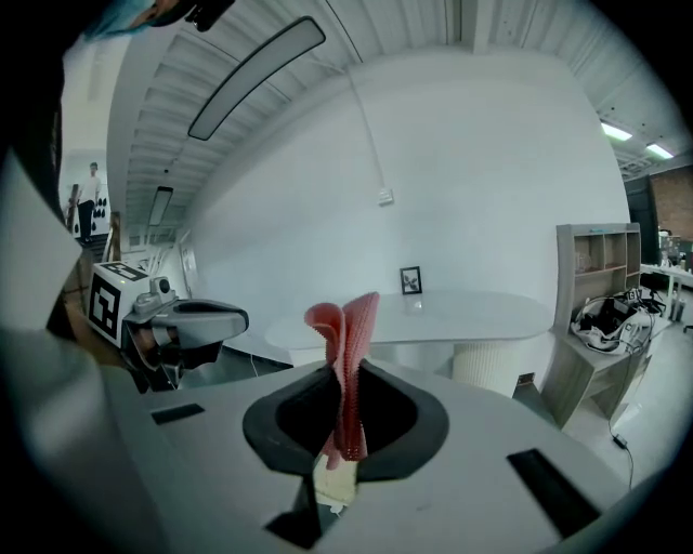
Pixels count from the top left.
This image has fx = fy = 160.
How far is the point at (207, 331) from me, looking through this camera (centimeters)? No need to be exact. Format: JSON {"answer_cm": 13}
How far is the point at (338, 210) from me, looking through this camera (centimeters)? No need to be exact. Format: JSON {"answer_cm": 102}
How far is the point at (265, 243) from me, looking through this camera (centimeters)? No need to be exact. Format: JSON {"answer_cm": 133}
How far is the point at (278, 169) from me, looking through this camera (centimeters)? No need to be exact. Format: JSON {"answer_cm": 115}
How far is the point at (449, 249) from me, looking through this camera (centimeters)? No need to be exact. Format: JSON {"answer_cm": 81}
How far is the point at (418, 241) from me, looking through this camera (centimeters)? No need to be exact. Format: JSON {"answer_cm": 87}
